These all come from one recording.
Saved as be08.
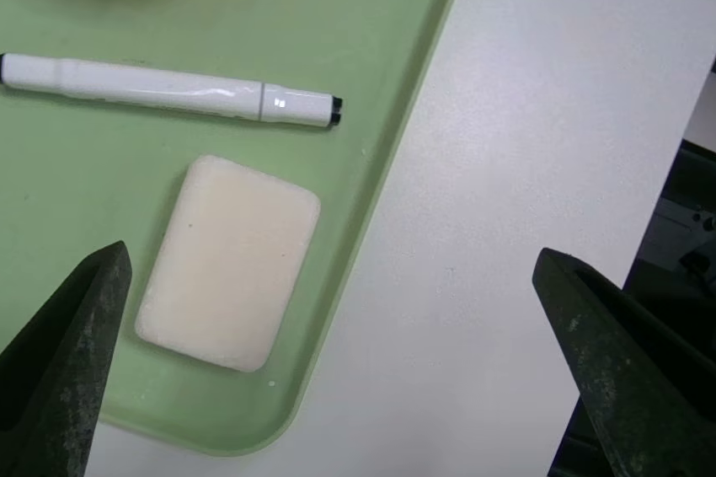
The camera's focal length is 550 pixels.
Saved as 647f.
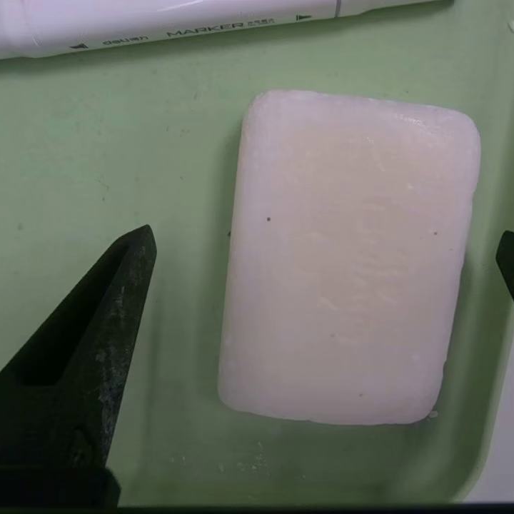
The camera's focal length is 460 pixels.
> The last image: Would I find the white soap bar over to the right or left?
right
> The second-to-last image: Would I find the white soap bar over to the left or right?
left
